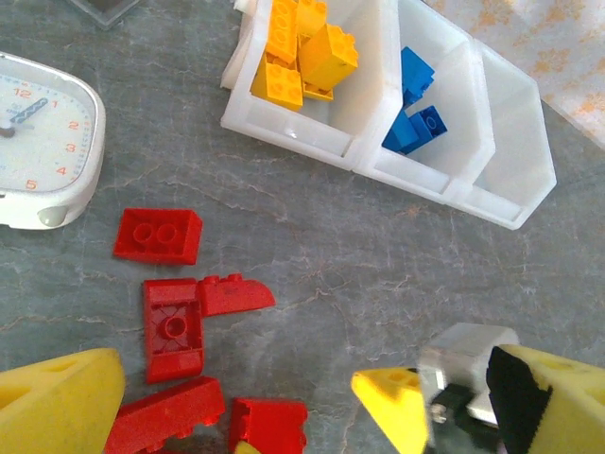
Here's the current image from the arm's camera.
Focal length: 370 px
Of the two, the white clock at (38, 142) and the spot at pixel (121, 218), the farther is the spot at pixel (121, 218).
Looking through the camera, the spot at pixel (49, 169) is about 20.1 cm away.
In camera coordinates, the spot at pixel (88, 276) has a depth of 22.8 cm.
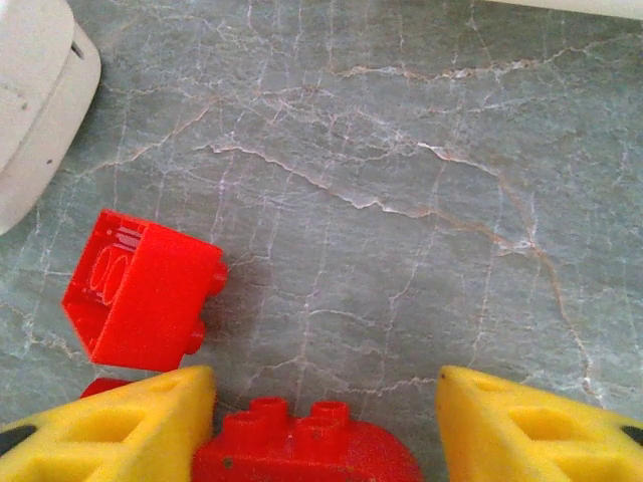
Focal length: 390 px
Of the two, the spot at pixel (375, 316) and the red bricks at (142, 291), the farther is the spot at pixel (375, 316).
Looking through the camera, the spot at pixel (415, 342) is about 10.4 cm away.
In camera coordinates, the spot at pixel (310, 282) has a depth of 11.2 cm.
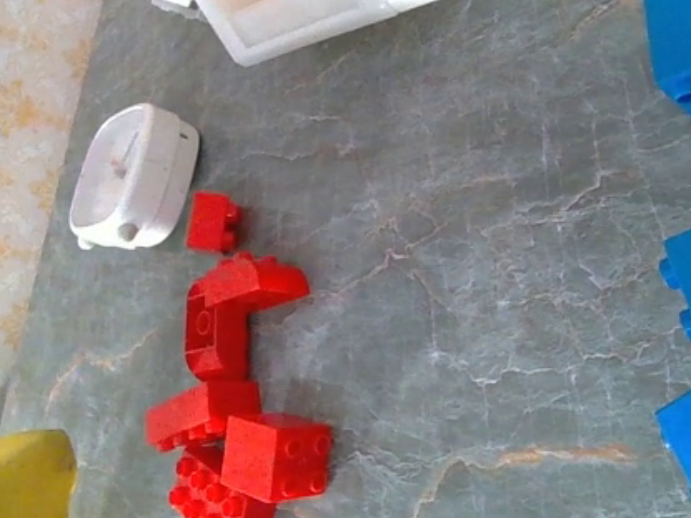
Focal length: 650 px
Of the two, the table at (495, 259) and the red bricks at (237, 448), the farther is the red bricks.
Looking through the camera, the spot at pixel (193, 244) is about 36.6 cm away.
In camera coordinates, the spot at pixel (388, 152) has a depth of 31.2 cm.
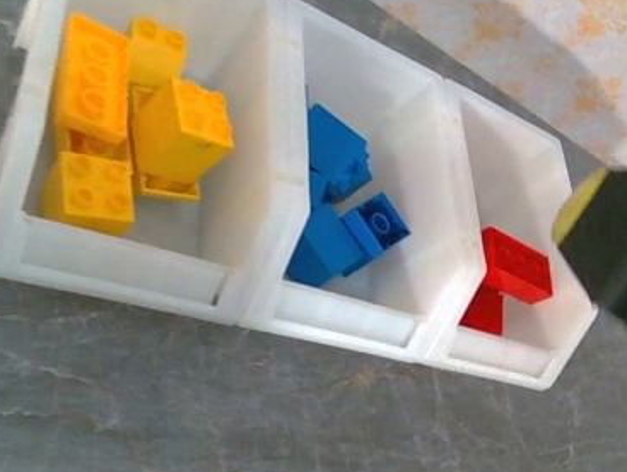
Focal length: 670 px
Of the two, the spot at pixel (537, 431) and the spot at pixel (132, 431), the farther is the spot at pixel (537, 431).
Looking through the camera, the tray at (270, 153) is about 32.8 cm away.
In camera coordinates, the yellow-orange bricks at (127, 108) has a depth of 34.2 cm.
